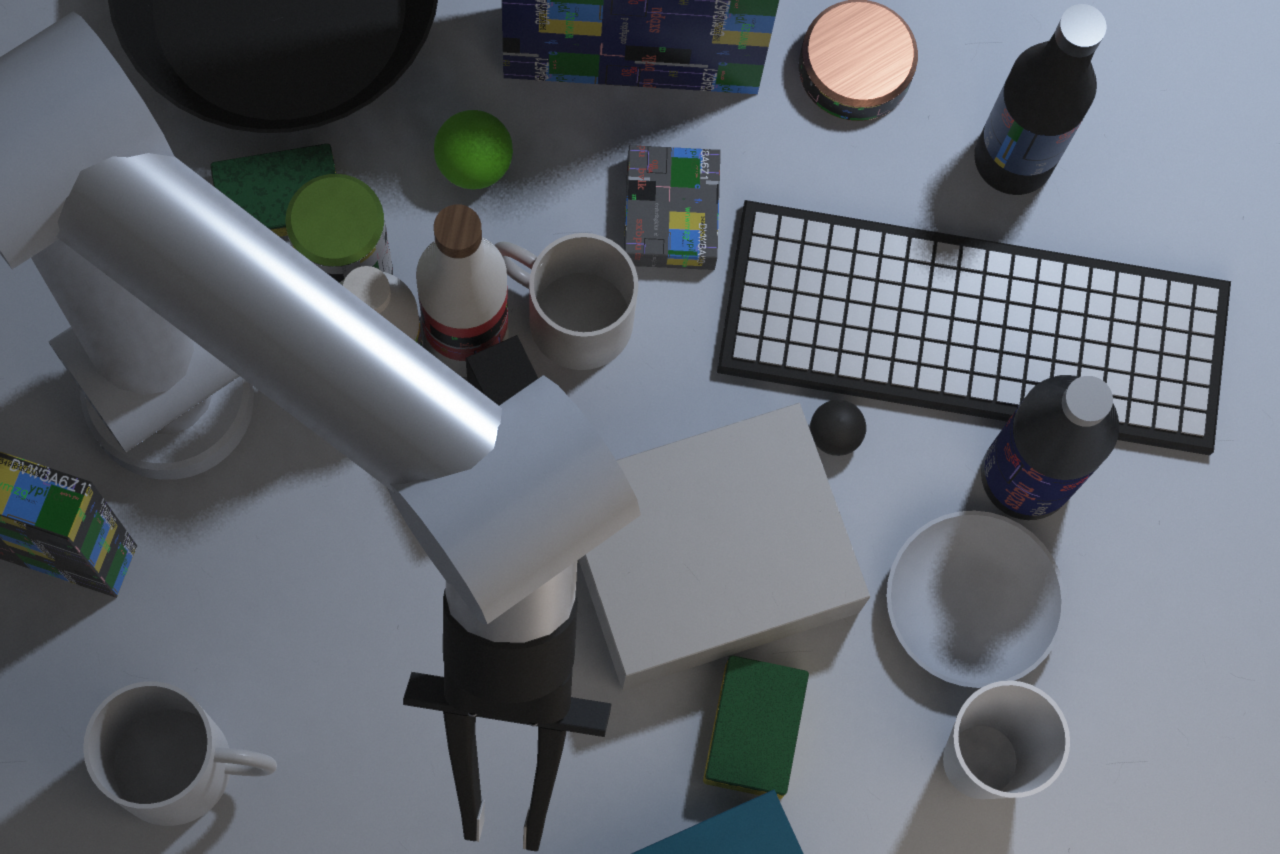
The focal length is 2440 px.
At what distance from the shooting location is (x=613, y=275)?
5.694ft

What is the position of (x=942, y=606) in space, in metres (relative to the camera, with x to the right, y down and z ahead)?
(0.211, 0.125, 1.703)

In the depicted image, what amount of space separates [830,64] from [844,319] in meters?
0.189

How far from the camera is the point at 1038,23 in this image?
1827 mm

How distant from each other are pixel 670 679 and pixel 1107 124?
1.739ft

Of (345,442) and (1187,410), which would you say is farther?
(1187,410)

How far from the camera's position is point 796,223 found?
1.759 m

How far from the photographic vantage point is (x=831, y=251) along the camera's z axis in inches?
69.06

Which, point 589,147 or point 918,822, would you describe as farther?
point 589,147

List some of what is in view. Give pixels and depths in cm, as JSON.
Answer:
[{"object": "box", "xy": [672, 207], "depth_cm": 174.6}, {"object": "sponge", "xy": [756, 727], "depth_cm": 164.7}]

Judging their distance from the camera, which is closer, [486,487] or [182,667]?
[486,487]

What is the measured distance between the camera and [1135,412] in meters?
1.733

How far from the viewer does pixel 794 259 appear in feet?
5.746

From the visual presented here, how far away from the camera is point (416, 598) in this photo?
1692 millimetres

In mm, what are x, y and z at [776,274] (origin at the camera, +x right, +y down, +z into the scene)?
(98, -109, 1748)

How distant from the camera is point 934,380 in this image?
173.2cm

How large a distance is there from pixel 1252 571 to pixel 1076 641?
0.452 feet

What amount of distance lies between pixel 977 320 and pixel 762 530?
9.30 inches
